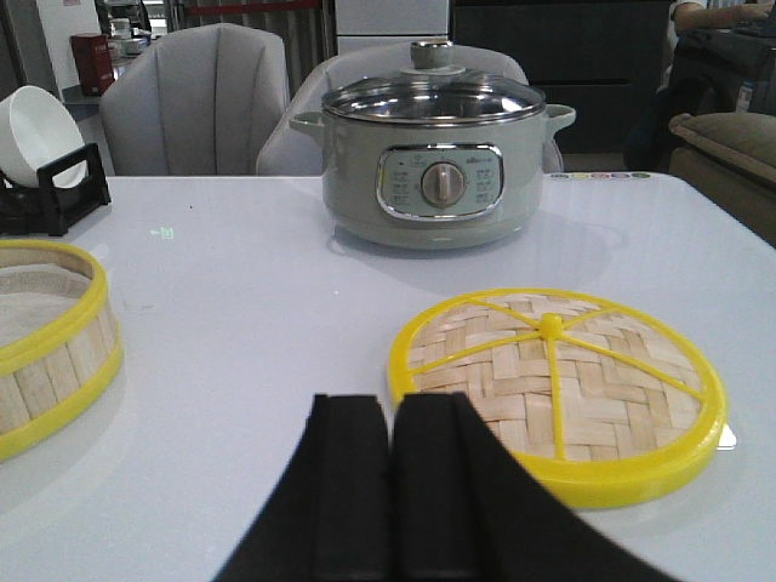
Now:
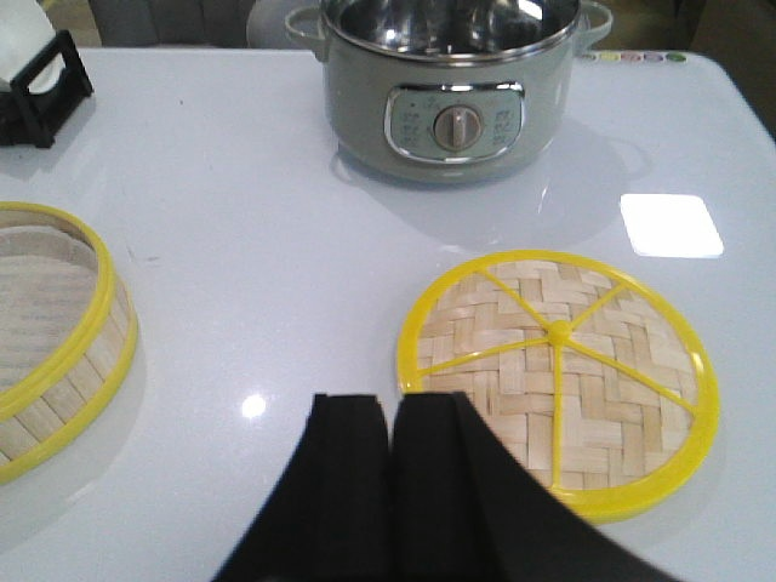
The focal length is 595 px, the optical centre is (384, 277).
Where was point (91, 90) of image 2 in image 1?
[108, 199]
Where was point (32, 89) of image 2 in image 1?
[56, 182]
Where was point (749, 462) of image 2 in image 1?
[772, 453]
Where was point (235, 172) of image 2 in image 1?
[235, 249]
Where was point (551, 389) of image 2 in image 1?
[547, 373]
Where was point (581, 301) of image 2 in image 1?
[571, 313]
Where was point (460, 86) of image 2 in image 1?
[443, 145]
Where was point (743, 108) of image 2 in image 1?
[709, 204]
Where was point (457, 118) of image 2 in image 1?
[442, 173]
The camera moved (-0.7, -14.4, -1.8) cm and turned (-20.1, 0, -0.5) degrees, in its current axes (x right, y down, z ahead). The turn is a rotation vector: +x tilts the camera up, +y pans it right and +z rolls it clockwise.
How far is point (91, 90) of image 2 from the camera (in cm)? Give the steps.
In image 1: (108, 199)
Lens distortion: small
Without the rotation = (108, 199) rotated by (20.1, 0, 0.5) degrees = (77, -37)
Shift in y = -37 - 90 = -127 px
Pixels from centre = -37 - 277 = -314 px
Depth = (focal length × move down - pixels from centre × move ahead) / shift = (595 × (-14.4) - (-314) × (-1.8)) / (-127) = (-8568 - 565.2) / (-127) = -9133.2 / (-127) = 71.9 cm
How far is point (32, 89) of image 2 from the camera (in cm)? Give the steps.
In image 1: (56, 182)
Lens distortion: small
Without the rotation = (56, 182) rotated by (20.1, 0, 0.5) degrees = (15, -59)
Shift in y = -59 - 89 = -148 px
Pixels from centre = -59 - 277 = -336 px
Depth = (focal length × move down - pixels from centre × move ahead) / shift = (595 × (-14.4) - (-336) × (-1.8)) / (-148) = (-8568 - 604.8) / (-148) = -9172.8 / (-148) = 62.0 cm
